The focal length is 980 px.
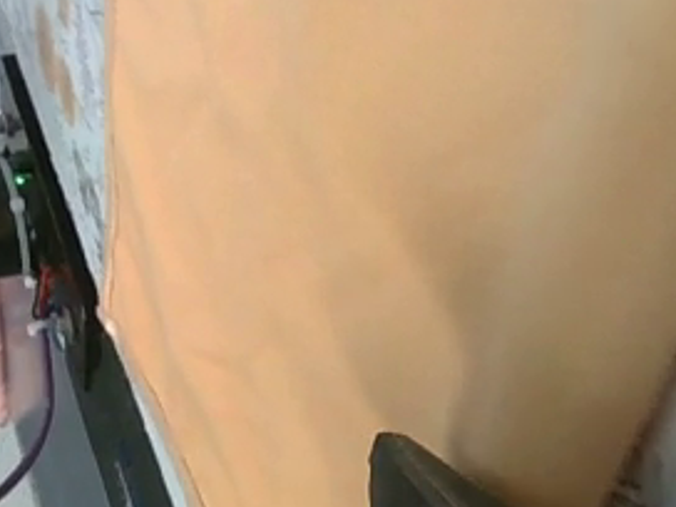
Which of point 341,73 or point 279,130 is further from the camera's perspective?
point 279,130

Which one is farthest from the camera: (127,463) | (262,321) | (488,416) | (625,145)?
(127,463)

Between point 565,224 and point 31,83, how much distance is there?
41.3 centimetres

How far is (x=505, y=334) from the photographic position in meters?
0.140

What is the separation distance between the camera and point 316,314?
0.204 m

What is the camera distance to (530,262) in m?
0.134

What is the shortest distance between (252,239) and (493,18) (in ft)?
0.349

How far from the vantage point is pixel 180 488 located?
0.342 m

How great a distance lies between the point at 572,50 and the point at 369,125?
0.053m

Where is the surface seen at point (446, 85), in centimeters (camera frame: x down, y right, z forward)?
(-2.4, 1.5, 14.9)

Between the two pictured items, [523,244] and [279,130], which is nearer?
[523,244]

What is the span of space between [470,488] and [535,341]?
0.082 feet

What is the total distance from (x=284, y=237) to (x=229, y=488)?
10.0 centimetres

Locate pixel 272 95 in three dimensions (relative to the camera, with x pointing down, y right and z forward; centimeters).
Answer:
(-3.3, -1.4, 20.7)

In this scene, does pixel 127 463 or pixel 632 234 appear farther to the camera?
pixel 127 463

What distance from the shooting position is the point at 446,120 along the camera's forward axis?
0.494 ft

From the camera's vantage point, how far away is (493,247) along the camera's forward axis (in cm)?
14.4

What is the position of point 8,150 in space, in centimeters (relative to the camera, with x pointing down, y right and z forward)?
(-5.8, -18.4, 53.1)

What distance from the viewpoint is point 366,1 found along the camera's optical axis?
166 mm

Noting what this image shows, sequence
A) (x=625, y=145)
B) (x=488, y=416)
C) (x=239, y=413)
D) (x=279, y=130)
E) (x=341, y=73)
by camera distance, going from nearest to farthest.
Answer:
1. (x=625, y=145)
2. (x=488, y=416)
3. (x=341, y=73)
4. (x=279, y=130)
5. (x=239, y=413)

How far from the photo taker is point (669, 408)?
0.119 m

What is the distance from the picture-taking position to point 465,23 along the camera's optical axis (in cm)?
14.2

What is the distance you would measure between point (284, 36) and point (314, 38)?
14 millimetres
